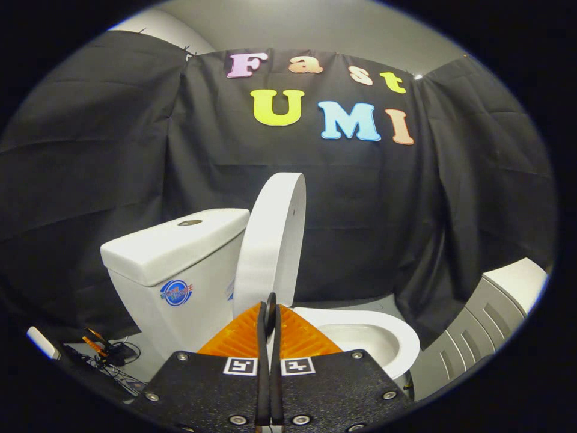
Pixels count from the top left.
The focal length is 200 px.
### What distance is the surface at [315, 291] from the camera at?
Approx. 1150mm

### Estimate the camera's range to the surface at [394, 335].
Approx. 369mm

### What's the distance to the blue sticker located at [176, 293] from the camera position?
Approx. 200mm

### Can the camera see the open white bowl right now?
Yes

